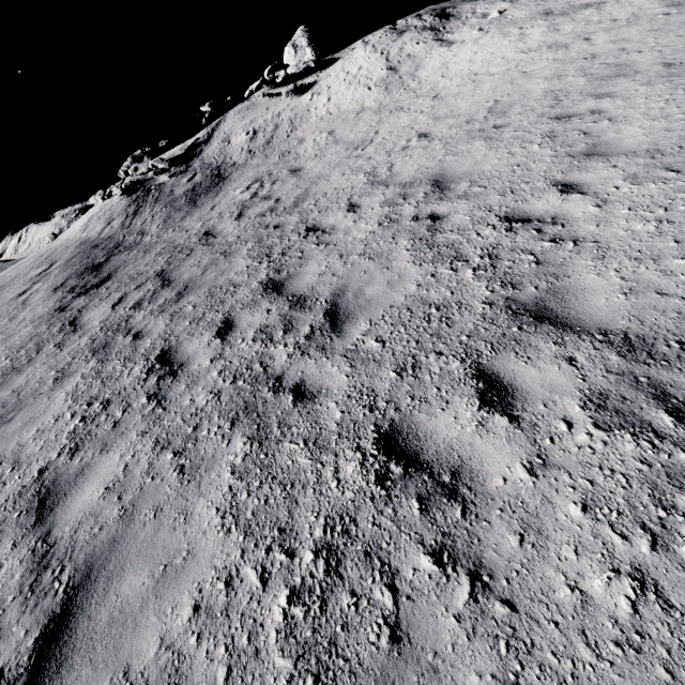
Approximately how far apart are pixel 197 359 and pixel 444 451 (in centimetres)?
381

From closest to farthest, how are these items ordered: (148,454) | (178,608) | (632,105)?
(178,608)
(148,454)
(632,105)

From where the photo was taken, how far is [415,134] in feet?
33.3

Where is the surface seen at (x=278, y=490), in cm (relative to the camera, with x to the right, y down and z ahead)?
(-57, 133, 307)

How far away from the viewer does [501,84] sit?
1052 centimetres

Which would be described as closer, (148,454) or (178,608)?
(178,608)

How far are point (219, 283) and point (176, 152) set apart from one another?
1727 centimetres

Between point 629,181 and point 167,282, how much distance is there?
28.9 ft

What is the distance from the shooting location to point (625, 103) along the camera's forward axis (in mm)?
6738

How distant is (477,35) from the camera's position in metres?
14.9

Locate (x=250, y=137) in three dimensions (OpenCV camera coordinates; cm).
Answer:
(-435, -974, 1628)

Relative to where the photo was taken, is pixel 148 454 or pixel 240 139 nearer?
pixel 148 454

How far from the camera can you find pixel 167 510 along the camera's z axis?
327 centimetres

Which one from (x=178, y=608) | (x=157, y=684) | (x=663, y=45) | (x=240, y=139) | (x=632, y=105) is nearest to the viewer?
(x=157, y=684)

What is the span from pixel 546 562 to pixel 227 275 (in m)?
6.88

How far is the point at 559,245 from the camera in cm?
442

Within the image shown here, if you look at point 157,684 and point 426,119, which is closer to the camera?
point 157,684

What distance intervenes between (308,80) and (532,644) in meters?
23.9

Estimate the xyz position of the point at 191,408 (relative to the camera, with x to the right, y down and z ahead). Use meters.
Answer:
(-1.90, 0.82, 4.29)

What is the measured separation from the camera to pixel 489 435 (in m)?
2.86

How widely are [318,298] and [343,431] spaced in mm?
2589

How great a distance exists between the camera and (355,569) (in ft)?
7.96

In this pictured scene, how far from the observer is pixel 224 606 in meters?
2.50
